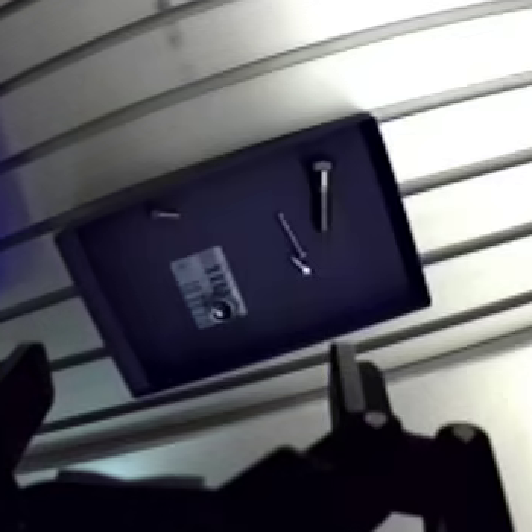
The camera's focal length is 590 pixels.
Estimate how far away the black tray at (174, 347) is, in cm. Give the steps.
True size: about 20.8 cm
Edge pixels: (90, 309), (401, 206)
Apparent size = sqrt((401 - 90)^2 + (309 - 206)^2) = 328 px
Distance from the camera = focal length * true size / apparent size = 590 * 20.8 / 328 = 37.4 cm
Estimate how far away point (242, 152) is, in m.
0.339
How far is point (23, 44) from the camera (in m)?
0.327
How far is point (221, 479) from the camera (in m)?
0.442
